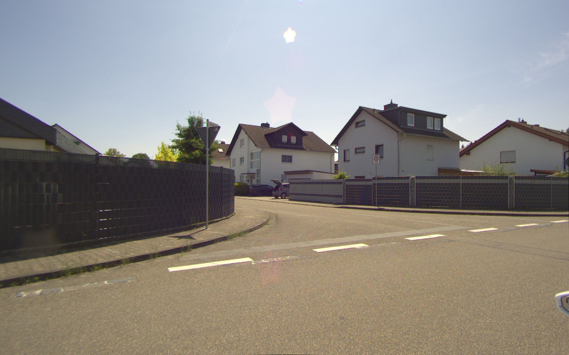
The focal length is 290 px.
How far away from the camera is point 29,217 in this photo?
5.58 meters

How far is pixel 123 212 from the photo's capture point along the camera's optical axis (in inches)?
277

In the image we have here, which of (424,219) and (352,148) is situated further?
(352,148)

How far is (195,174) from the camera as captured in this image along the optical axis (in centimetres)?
921

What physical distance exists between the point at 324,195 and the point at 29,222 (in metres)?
20.2

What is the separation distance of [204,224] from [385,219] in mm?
6317

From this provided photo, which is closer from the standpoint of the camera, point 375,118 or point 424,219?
point 424,219

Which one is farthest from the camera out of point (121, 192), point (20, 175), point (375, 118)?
point (375, 118)

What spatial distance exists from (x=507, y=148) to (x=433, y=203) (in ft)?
74.5

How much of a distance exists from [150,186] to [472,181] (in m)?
17.6

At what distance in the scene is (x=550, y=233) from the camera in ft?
27.3

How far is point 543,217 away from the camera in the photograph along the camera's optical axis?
12.2 m

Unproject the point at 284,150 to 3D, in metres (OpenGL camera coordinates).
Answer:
(-0.29, 4.06, -42.54)

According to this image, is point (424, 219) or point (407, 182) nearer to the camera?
point (424, 219)

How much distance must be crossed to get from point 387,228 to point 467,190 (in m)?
11.9

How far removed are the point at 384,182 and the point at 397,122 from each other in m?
8.45

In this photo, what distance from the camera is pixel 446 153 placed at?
28497mm

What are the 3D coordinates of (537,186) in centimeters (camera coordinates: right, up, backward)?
(1481, -40, -1720)

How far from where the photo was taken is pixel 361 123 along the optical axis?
93.5 ft

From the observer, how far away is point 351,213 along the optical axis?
12.5m

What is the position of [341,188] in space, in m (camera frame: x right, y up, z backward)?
(4.24, -0.66, -22.49)

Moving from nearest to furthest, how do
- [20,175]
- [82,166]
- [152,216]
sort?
[20,175]
[82,166]
[152,216]

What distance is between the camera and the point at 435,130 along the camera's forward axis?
27.2 meters
